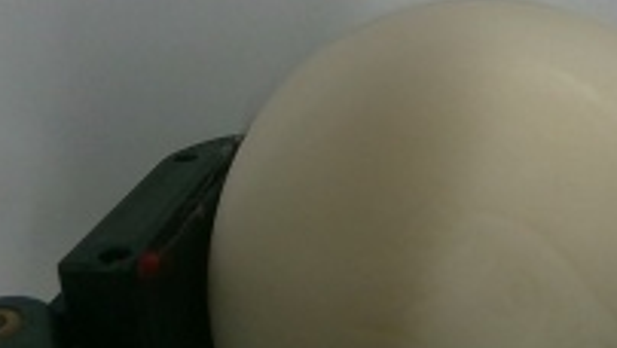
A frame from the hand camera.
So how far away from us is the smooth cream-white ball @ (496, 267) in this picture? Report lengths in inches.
2.6 inches
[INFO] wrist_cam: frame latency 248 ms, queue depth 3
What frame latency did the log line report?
248 ms
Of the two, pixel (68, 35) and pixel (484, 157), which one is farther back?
pixel (68, 35)
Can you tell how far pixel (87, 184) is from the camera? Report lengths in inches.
4.6 inches
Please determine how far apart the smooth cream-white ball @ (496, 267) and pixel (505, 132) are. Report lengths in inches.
0.5 inches
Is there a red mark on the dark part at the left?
Yes, there's a small red spot on it.
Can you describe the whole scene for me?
A smooth, cream-colored rounded object fills the right side of the view against a plain grey background. To its left is a dark, angular part with holes in its top face and a small red spot, likely part of the gripper. A bit of another dark part with a round tan-colored center shows at the lower left corner.
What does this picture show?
A close-up of a smooth, pale rounded object next to a dark angular part, with a plain grey background behind them.
